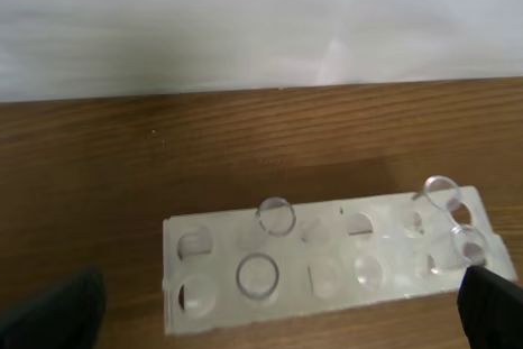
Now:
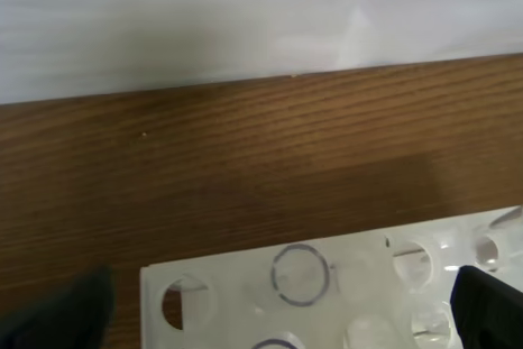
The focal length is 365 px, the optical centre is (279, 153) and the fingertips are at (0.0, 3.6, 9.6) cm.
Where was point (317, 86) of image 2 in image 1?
[300, 98]
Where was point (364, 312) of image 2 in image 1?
[321, 255]
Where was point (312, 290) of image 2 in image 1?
[284, 223]
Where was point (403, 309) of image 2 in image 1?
[350, 255]
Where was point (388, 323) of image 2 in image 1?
[338, 264]
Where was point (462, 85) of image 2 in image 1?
[420, 103]
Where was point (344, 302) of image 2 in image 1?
[307, 247]
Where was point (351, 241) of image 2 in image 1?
[315, 208]
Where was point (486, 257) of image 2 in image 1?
[411, 225]
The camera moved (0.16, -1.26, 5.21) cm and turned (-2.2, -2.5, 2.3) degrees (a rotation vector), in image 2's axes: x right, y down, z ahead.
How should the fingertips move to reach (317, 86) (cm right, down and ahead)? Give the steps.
Match in image 1: (300, 98)
Lens distortion: small
With the camera's turn undone = (300, 98) rotated by (2.2, 2.5, -2.3) degrees = (314, 82)
Shift in y = 82 - 86 = -4 px, too small to triangulate
Depth ≈ 27.4 cm
Right of the camera = (x - centre x) · depth / focal length = (317 - 279) · 27.4 / 365 = 2.9 cm
Down from the camera = (y - centre y) · depth / focal length = (86 - 153) · 27.4 / 365 = -5.0 cm
Offset = (right, down, depth) - fingertips = (2.9, -5.0, 27.4) - (0.0, 3.6, 9.6) = (2.9, -8.6, 17.8) cm
Between the fingers? no
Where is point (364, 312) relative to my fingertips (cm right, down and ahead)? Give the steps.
Match in image 1: (321, 255)
Lens distortion: small
With the camera's turn undone = (321, 255) rotated by (2.2, 2.5, -2.3) degrees = (341, 239)
Shift in y = 239 - 312 = -73 px
Pixels from centre = 239 - 153 = 86 px
Depth = (focal length · move down - pixels from centre · move ahead) / shift = (365 · (-1.26) - 86 · 5.21) / (-73) = (-459.9 - 448.06) / (-73) = -907.96 / (-73) = 12.4 cm
Right of the camera = (x - centre x) · depth / focal length = (364 - 279) · 12.4 / 365 = 2.9 cm
Down from the camera = (y - centre y) · depth / focal length = (312 - 153) · 12.4 / 365 = 5.4 cm
Offset = (right, down, depth) - fingertips = (2.9, 5.4, 12.4) - (0.0, 3.6, 9.6) = (2.9, 1.8, 2.8) cm
Between the fingers? no
